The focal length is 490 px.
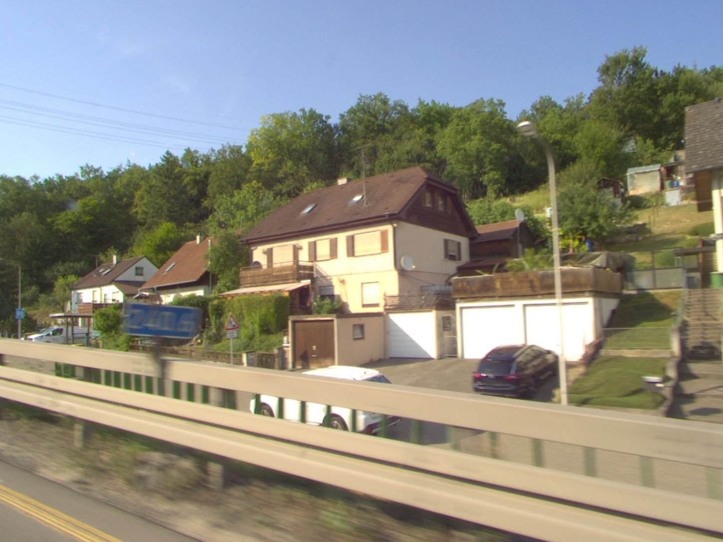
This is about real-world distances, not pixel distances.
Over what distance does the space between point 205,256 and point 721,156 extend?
32013 millimetres

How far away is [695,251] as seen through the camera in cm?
2732

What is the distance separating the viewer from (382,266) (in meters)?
26.9

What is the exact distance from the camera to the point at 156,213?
74279 mm

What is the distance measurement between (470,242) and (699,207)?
1529 centimetres

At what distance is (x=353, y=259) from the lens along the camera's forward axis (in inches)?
1110

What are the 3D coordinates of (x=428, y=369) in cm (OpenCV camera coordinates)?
(288, 410, 2095)

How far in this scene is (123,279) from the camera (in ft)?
174

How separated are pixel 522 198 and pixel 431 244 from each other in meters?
37.4

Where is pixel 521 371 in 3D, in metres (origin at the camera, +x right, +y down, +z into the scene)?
(5.09, 3.06, 15.30)

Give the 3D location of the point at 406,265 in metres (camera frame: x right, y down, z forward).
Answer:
(2.46, -0.26, 26.39)

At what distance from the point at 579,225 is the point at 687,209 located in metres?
13.5

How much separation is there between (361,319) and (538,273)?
835 centimetres

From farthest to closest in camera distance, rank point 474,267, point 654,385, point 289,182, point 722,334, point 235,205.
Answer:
point 289,182, point 235,205, point 474,267, point 722,334, point 654,385

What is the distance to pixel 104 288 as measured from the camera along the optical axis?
53822mm

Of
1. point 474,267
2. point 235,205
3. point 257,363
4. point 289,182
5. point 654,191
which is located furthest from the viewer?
point 289,182

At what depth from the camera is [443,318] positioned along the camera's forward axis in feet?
77.5

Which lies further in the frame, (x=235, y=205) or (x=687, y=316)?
(x=235, y=205)

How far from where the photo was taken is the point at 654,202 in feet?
141

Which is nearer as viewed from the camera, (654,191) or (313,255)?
(313,255)

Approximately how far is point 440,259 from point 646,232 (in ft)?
58.2

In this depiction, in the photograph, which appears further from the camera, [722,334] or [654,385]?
[722,334]

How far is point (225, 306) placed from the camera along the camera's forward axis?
2967 centimetres
